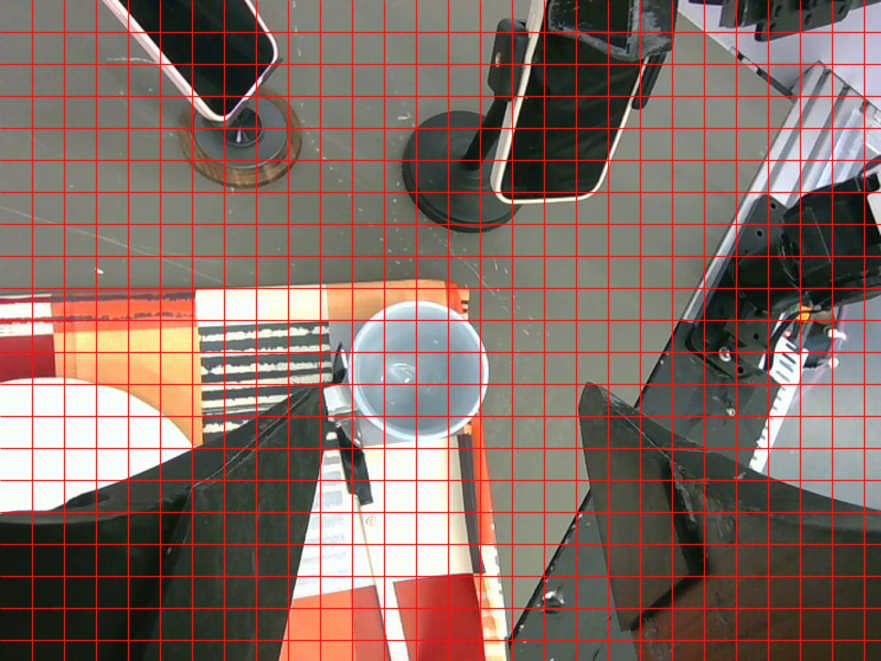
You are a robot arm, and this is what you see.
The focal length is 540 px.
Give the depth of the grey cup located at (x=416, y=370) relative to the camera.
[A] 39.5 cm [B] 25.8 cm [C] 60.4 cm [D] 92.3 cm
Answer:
A
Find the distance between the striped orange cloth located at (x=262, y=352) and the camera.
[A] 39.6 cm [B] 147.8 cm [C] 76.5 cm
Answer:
A
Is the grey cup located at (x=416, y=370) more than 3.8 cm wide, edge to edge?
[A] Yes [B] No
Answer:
A
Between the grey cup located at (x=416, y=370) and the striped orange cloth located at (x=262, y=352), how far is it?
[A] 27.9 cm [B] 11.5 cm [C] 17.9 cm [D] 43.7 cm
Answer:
B
